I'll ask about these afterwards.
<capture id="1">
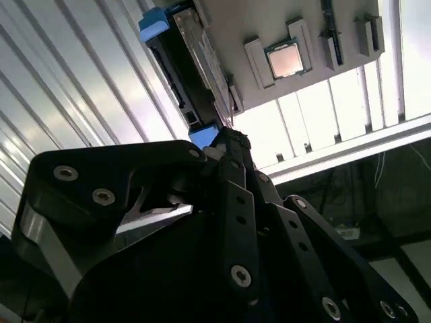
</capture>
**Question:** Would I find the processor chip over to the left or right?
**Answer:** right

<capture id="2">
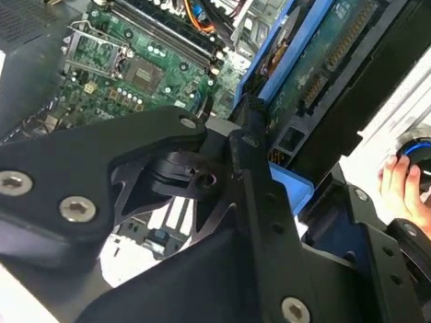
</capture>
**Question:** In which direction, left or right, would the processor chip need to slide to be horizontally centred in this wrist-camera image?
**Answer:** right

